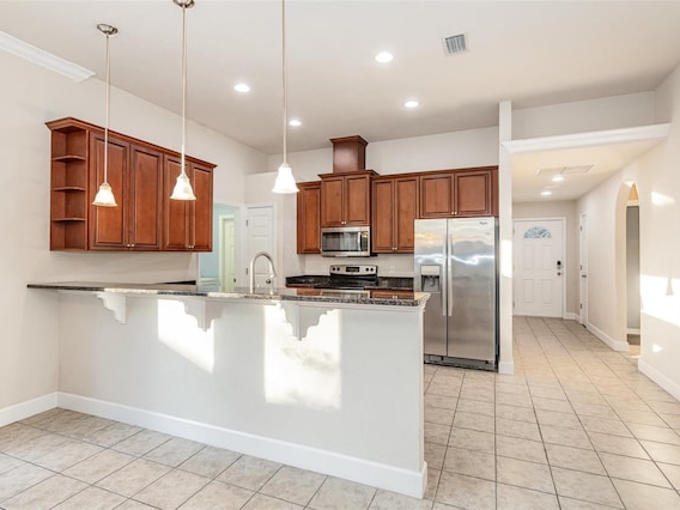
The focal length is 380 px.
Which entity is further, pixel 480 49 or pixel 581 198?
pixel 581 198

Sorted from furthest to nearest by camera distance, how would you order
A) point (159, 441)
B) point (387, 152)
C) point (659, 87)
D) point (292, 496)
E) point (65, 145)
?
point (387, 152) → point (659, 87) → point (65, 145) → point (159, 441) → point (292, 496)

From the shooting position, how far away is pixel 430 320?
4.67 m

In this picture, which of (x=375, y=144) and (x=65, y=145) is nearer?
(x=65, y=145)

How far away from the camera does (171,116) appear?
4.49 meters

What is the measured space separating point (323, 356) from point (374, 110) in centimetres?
319

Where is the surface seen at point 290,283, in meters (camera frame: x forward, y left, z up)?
(5.74, 0.75, -0.43)

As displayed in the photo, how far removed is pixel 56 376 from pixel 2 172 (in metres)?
1.76

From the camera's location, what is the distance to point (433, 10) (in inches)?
104

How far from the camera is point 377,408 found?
2149mm

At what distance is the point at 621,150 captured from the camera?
404cm

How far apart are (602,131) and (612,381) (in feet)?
8.54

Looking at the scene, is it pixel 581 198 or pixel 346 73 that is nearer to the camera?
pixel 346 73

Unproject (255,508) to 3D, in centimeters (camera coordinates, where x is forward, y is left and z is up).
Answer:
(196, 44, -131)

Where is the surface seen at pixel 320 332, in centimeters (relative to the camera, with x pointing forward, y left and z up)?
(230, 12, -47)

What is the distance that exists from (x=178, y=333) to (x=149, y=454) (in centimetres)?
79

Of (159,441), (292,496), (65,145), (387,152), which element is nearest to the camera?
(292,496)

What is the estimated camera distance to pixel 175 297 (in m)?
2.52

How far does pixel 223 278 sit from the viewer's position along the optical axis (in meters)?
6.70

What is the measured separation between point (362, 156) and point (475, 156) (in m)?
1.59

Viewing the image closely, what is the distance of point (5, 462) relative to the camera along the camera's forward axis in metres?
2.42

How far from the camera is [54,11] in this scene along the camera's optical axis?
8.68ft

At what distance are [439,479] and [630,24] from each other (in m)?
3.45
